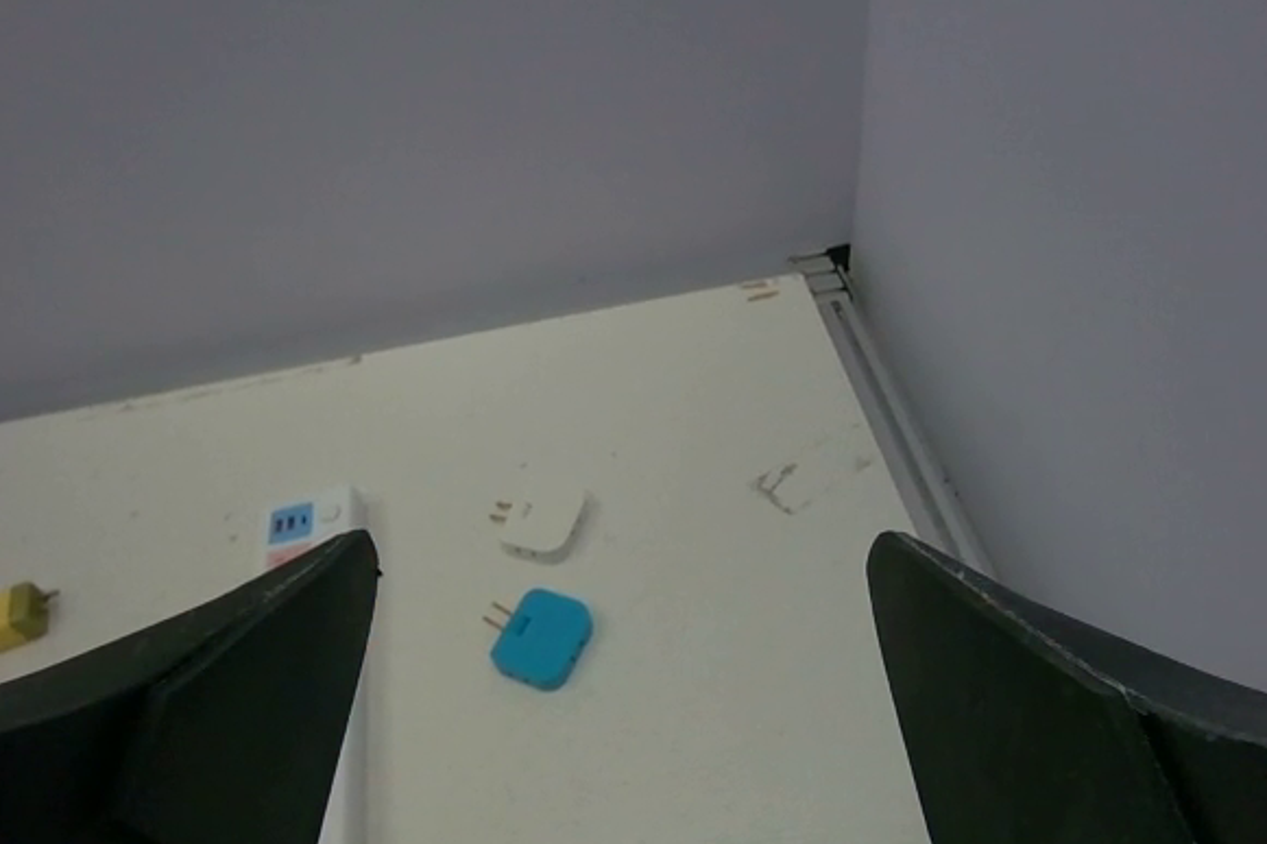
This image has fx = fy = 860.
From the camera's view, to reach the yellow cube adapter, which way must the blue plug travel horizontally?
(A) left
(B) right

A

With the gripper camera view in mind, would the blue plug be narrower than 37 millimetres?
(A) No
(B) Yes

A

